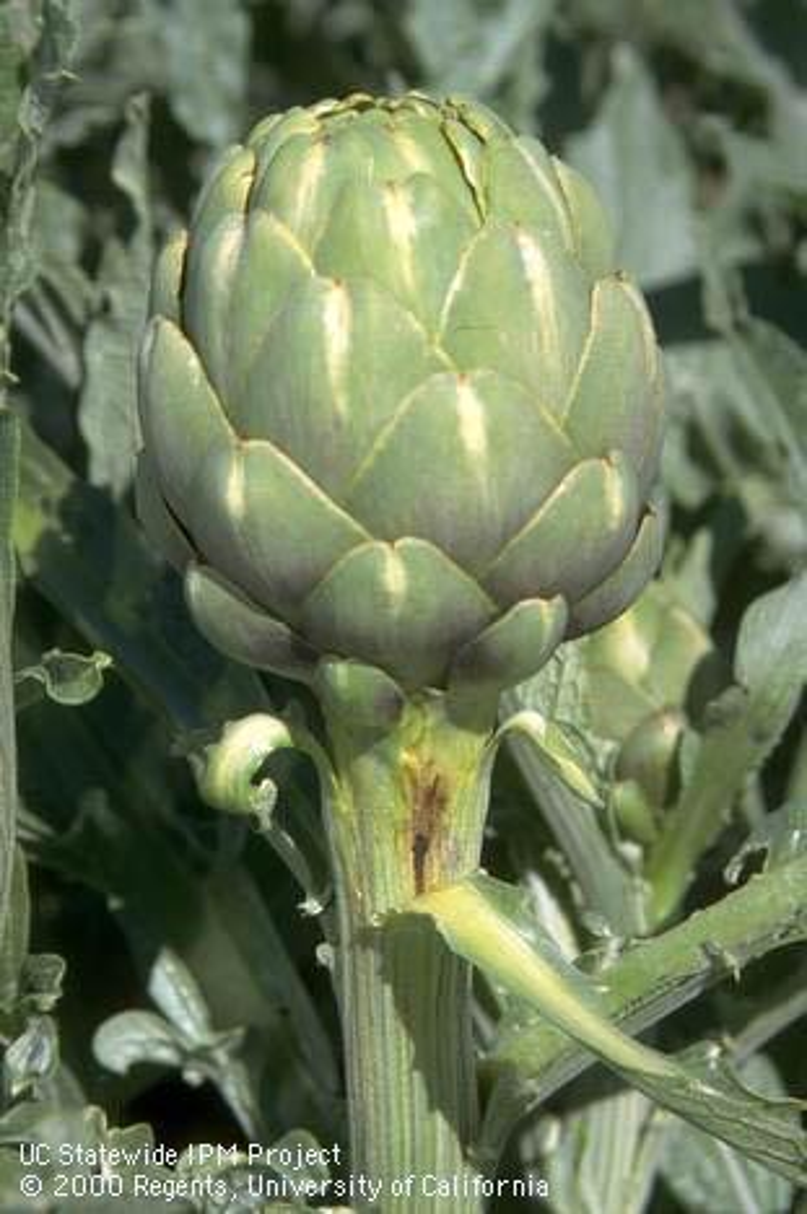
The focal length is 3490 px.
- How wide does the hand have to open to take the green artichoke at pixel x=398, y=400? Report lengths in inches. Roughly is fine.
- Around 4 in, I'd say.
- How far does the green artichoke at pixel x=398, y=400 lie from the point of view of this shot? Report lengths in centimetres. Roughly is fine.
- 60 cm, roughly.
